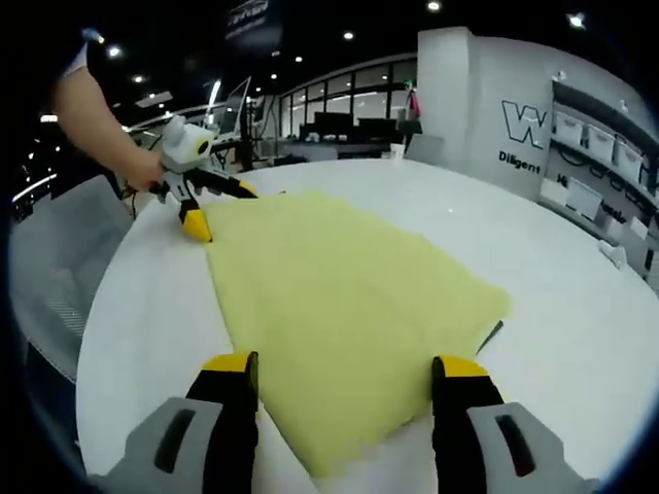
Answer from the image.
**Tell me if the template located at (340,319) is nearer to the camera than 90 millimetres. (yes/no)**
no

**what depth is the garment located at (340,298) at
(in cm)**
16.4

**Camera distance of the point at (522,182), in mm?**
1639

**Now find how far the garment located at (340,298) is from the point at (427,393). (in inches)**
3.7

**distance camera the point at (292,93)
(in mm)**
5023

